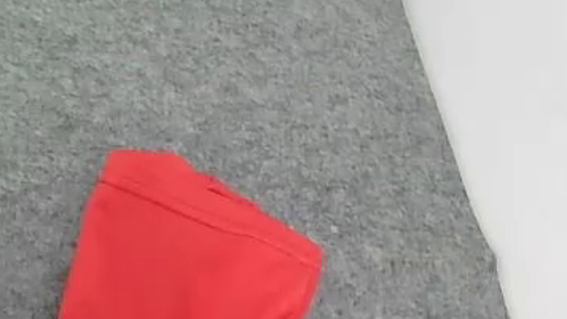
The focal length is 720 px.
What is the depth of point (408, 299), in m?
0.497
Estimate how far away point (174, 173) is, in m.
0.391
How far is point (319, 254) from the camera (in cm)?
40.3
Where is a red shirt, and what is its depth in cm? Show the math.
Position in the image: (187, 289)
Edges: (64, 291), (312, 303)
Size in pixels = sqrt((312 - 64)**2 + (303 - 291)**2) = 248 px
True size ~ 13.2 cm
Distance = focal length * true size / size in pixels = 720 * 13.2 / 248 = 38.3 cm
